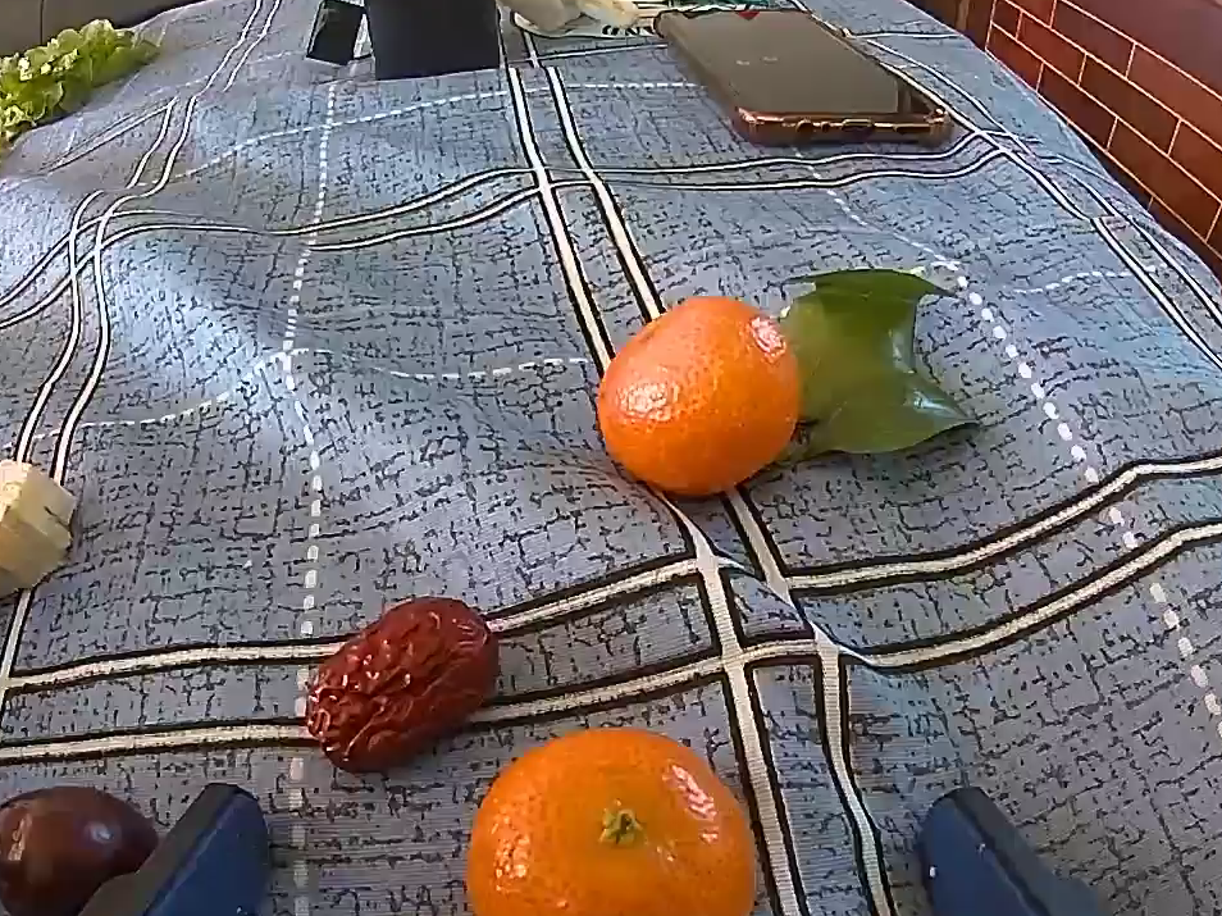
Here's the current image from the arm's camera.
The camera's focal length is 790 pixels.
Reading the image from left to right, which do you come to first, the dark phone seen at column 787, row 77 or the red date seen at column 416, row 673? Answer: the red date
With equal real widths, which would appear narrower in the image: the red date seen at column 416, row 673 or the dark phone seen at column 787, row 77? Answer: the dark phone
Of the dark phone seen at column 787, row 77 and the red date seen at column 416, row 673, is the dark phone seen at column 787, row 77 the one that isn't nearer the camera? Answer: yes
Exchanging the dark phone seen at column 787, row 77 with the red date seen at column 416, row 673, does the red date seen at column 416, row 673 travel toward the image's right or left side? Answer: right
